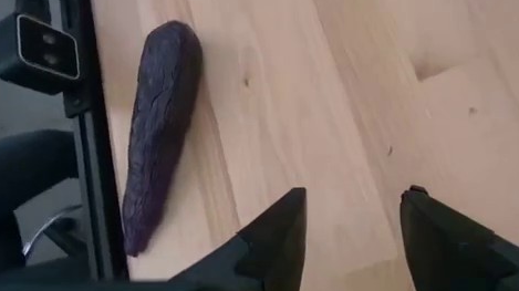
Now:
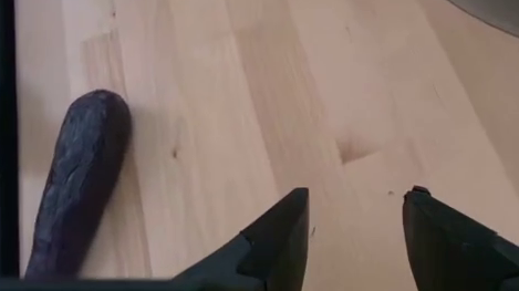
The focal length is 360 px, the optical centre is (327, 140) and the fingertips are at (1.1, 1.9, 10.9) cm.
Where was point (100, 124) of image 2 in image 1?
[176, 52]
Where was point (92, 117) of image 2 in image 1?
[168, 47]
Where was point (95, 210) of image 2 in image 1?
[178, 136]
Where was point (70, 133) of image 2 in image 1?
[149, 62]
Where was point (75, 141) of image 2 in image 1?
[155, 69]
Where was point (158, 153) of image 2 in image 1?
[230, 81]
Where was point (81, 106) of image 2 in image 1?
[157, 37]
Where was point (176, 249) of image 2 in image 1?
[256, 177]
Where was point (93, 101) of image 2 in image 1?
[167, 31]
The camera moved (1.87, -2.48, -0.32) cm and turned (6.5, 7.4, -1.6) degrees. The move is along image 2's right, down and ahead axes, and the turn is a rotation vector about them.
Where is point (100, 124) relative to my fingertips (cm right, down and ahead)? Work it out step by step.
Match in image 1: (176, 52)
Lens distortion: small
With the camera's turn undone = (176, 52) rotated by (-6.5, -7.4, 1.6) degrees = (124, 85)
Shift in y = 85 - 124 = -39 px
Pixels from centre = 85 - 140 = -55 px
Depth = (focal length * move down - pixels from centre * move ahead) / shift = (360 * (-2.48) - (-55) * (-0.32)) / (-39) = (-892.8 - 17.6) / (-39) = -910.4 / (-39) = 23.3 cm
Right of the camera ≈ -14.8 cm
Down from the camera ≈ -1.1 cm
Offset = (right, down, depth) - fingertips = (-14.8, -1.1, 23.3) - (1.1, 1.9, 10.9) = (-15.9, -3.0, 12.4) cm
Would closing now pinch that exact spot? no
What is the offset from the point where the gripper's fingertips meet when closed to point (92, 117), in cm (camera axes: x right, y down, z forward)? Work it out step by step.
Match in image 1: (168, 47)
Lens distortion: small
With the camera's turn undone = (168, 47) rotated by (-6.5, -7.4, 1.6) degrees = (116, 80)
Shift in y = 80 - 117 = -37 px
Pixels from centre = 80 - 140 = -60 px
Depth = (focal length * move down - pixels from centre * move ahead) / shift = (360 * (-2.48) - (-60) * (-0.32)) / (-37) = (-892.8 - 19.2) / (-37) = -912 / (-37) = 24.6 cm
Right of the camera = (x - centre x) * depth / focal length = (92 - 327) * 24.6 / 360 = -16.1 cm
Down from the camera = (y - centre y) * depth / focal length = (117 - 140) * 24.6 / 360 = -1.6 cm
Offset = (right, down, depth) - fingertips = (-16.1, -1.6, 24.6) - (1.1, 1.9, 10.9) = (-17.2, -3.5, 13.7) cm
Would closing now pinch that exact spot? no
